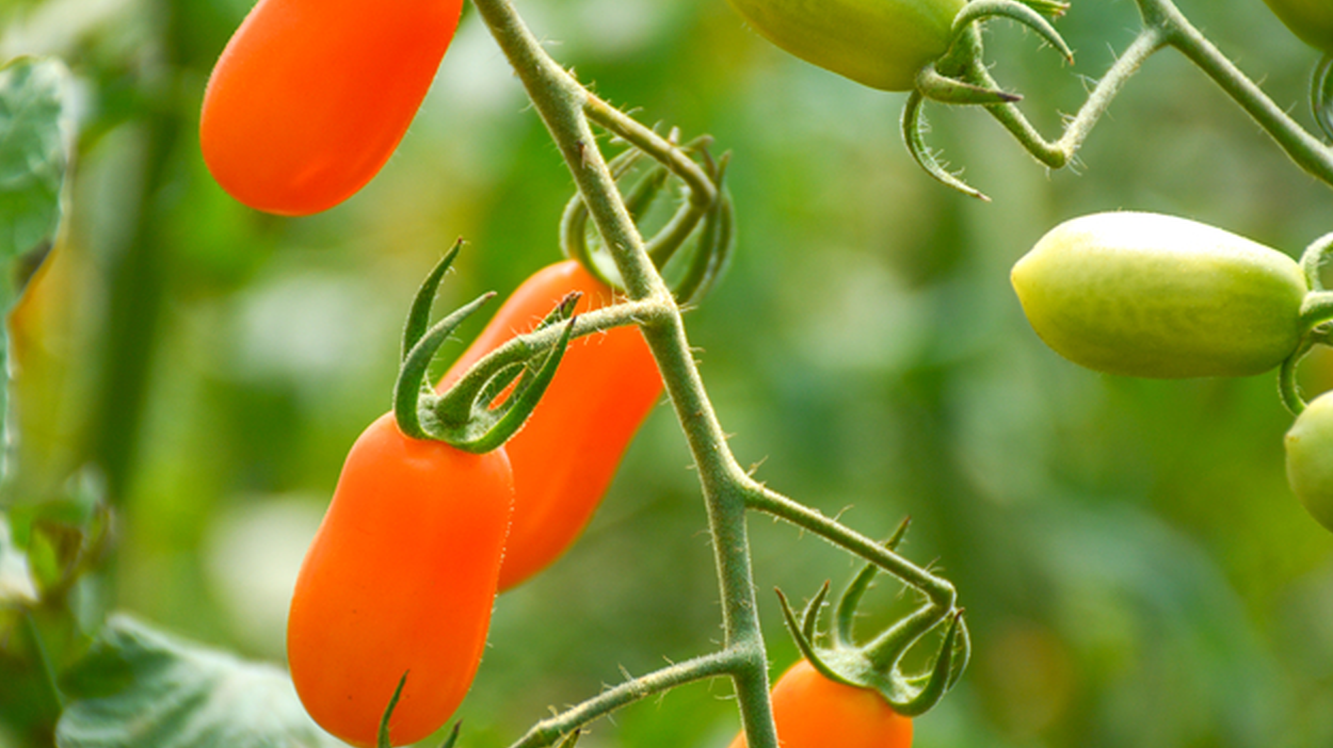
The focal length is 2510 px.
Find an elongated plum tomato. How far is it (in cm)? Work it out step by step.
Location: (399, 584)
Endpoints: (352, 742), (442, 444)
Size in pixels = √((442 - 352)² + (742 - 444)²) = 311 px
Physical size ≈ 4.1 cm
Depth = focal length · physical size / size in pixels = 2510 · 4.1 / 311 = 33.1 cm
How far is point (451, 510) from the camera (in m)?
0.328
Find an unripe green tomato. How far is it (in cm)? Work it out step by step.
Location: (1161, 297)
Endpoints: (1012, 278), (1297, 314)
Size in pixels = √((1297 - 1012)² + (314 - 278)²) = 287 px
Physical size ≈ 3.7 cm
Depth = focal length · physical size / size in pixels = 2510 · 3.7 / 287 = 32.4 cm
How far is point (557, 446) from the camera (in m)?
0.370
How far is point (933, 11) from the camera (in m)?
0.331
